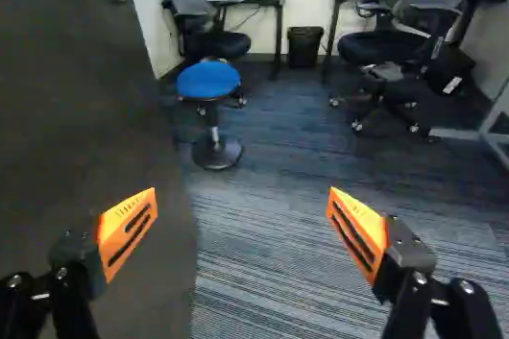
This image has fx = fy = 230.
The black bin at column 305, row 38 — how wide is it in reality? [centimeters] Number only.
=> 31.1
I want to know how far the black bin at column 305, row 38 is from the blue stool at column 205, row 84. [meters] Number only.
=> 1.785
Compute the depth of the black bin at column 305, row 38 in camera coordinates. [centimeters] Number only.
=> 242.5
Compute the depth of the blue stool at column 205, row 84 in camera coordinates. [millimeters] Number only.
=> 1107
